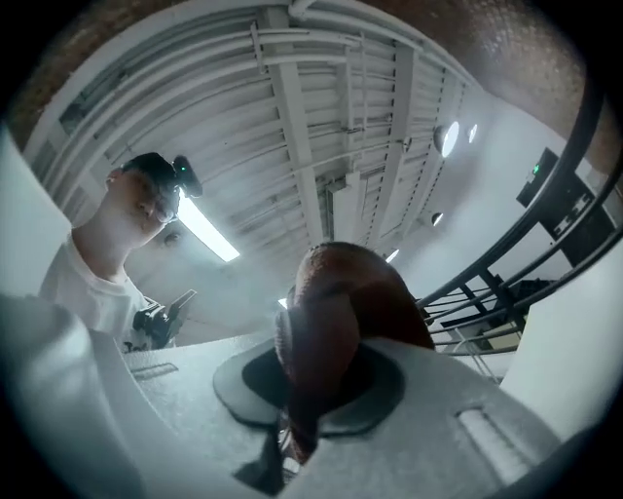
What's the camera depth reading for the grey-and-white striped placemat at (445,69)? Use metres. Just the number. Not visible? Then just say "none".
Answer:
none
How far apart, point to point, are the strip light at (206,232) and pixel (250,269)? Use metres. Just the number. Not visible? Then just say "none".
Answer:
1.66
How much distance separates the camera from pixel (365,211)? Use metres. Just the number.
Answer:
3.27
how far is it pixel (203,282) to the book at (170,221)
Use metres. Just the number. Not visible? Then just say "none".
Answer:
none
